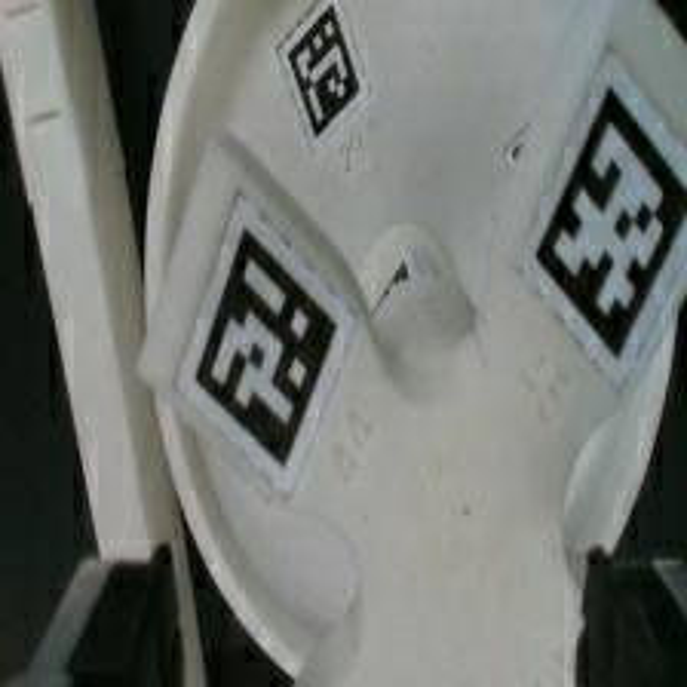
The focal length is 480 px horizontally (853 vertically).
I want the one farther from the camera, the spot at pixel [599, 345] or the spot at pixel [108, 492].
The spot at pixel [108, 492]
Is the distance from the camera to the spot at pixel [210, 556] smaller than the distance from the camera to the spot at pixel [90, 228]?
No
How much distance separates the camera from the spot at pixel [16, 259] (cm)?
19.9 cm
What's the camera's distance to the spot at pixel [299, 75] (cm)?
18.3 cm
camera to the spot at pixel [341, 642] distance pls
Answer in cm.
10.5 cm
